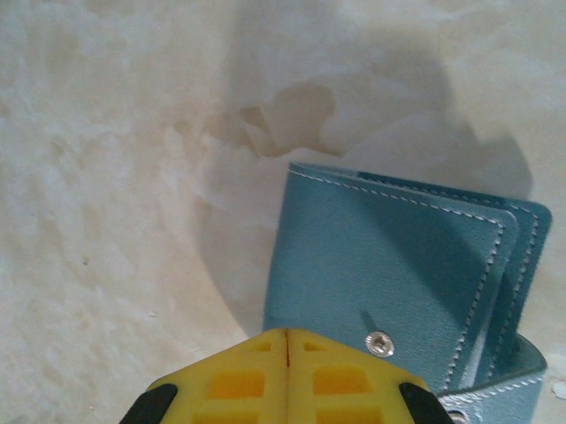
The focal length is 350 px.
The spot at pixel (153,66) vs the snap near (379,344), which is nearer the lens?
the snap near (379,344)
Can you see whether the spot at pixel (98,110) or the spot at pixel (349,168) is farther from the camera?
the spot at pixel (98,110)
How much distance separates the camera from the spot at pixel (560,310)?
10.5cm
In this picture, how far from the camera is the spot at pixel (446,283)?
10.4cm
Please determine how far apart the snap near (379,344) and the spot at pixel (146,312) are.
13.3cm
